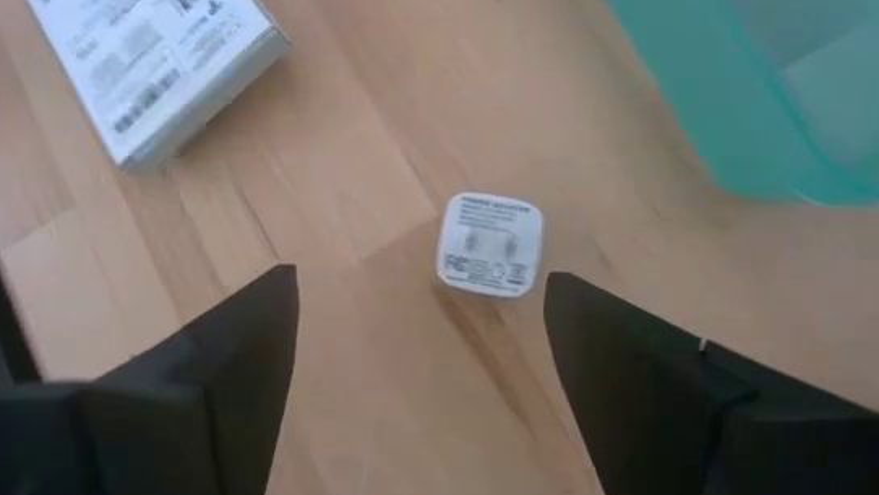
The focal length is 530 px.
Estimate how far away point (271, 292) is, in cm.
8.9
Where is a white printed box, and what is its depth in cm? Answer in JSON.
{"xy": [145, 28], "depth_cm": 21.7}
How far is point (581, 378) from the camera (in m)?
0.09
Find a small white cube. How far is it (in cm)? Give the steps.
Position in the image: (488, 245)
Edge pixels: (441, 234), (540, 254)
Apparent size = √((540 - 441)² + (254 - 234)²) = 101 px
Physical size ≈ 3.2 cm
Depth = focal length × physical size / apparent size = 530 × 3.2 / 101 = 16.8 cm
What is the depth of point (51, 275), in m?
0.24
